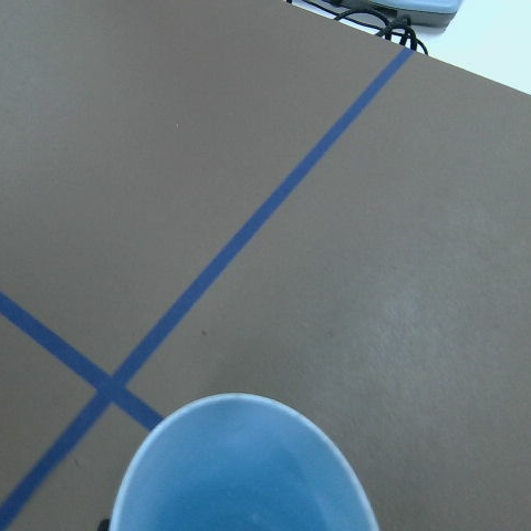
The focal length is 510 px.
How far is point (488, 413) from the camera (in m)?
0.272
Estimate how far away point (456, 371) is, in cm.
28.4
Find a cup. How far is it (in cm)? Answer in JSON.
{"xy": [233, 461], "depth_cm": 15.8}
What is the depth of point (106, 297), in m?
0.304
